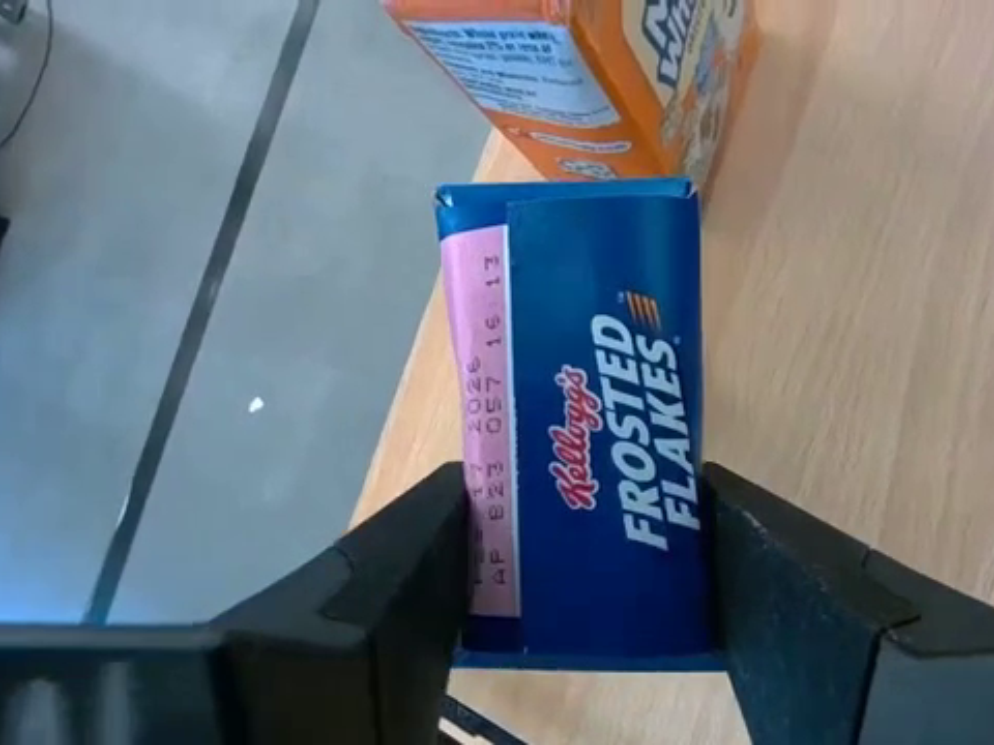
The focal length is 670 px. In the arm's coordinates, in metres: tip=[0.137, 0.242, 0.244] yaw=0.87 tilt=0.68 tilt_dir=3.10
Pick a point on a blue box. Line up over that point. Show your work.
Blue box: at (587, 416)
Spot straight below the gripper: (590, 495)
Error right in the image ≈ 0.007 m
Error up in the image ≈ 0.011 m
Image right, in the arm's axes = (cos(yaw), sin(yaw)) = (cos(0.87), sin(0.87)) = (0.645, 0.764)
Image up, in the arm's axes = (-sin(yaw), cos(yaw)) = (-0.764, 0.645)
Move = error right × image right + error up × image up = 0.007 × (0.645, 0.764) + 0.011 × (-0.764, 0.645) = (-0.004, 0.012) m
New position = tip + move = (0.137, 0.242) + (-0.004, 0.012) = (0.133, 0.254) m
Length of the move = √((-0.004)² + 0.012²) = 0.013 m
Lined up before the move (within 0.02 m)? 0.013 < 0.02, so yes
